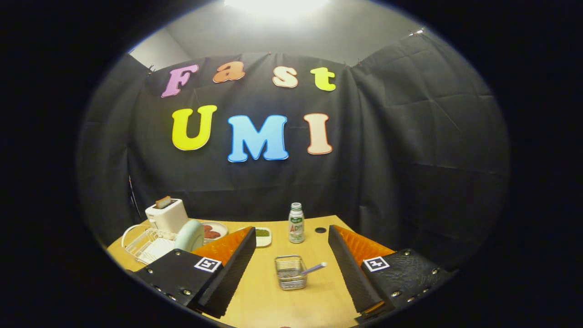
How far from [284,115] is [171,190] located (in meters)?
0.890

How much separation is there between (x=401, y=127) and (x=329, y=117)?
48.8 cm

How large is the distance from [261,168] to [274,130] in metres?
0.267

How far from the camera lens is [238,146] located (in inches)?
31.49

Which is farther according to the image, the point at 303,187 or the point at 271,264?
the point at 303,187

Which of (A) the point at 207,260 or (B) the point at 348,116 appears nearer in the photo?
(A) the point at 207,260

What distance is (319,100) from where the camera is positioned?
93.1 cm

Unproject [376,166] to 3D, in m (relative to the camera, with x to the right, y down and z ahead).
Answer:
(0.504, -0.024, 0.839)

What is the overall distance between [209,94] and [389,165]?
4.013 ft

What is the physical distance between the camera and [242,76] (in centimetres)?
77.3

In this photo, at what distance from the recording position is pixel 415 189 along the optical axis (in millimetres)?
575

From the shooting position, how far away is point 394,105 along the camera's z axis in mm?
658

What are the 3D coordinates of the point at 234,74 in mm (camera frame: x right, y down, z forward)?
(-421, -746, 756)

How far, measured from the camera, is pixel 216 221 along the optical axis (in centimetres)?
69.7

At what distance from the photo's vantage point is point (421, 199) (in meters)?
0.527

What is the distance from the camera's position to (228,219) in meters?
0.788

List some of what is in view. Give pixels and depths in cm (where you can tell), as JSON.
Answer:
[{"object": "white wire dish rack", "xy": [143, 243]}, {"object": "bottle", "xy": [296, 223], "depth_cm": 51.6}, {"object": "wooden table", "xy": [314, 291]}, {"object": "plate", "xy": [191, 235]}, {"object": "spoon", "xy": [314, 269]}, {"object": "basket", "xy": [290, 272]}]

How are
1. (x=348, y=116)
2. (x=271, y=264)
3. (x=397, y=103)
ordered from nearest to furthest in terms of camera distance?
1. (x=271, y=264)
2. (x=397, y=103)
3. (x=348, y=116)
